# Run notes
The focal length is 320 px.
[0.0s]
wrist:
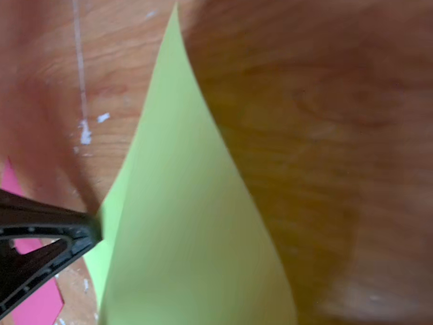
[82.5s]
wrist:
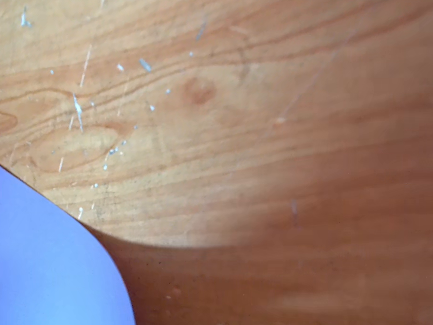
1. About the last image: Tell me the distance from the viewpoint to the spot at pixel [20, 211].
4.9 inches
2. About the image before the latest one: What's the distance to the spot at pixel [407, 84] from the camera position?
3.4 inches
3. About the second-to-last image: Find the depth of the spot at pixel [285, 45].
4.0 inches
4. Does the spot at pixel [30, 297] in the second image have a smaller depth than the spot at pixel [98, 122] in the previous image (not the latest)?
Yes
